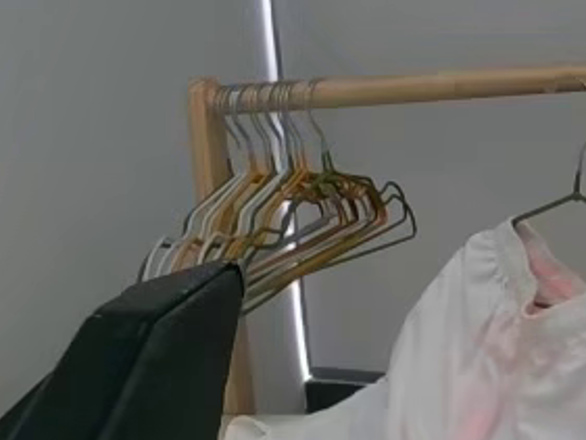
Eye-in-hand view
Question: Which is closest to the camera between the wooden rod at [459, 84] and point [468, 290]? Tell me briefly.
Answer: Out of the wooden rod at [459, 84] and point [468, 290], closest to the camera is point [468, 290].

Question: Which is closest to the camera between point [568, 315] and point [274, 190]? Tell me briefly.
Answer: Out of point [568, 315] and point [274, 190], closest to the camera is point [568, 315].

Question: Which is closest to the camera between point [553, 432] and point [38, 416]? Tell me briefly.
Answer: Out of point [553, 432] and point [38, 416], closest to the camera is point [38, 416].

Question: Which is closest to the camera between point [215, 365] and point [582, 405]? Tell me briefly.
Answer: Out of point [215, 365] and point [582, 405], closest to the camera is point [215, 365].

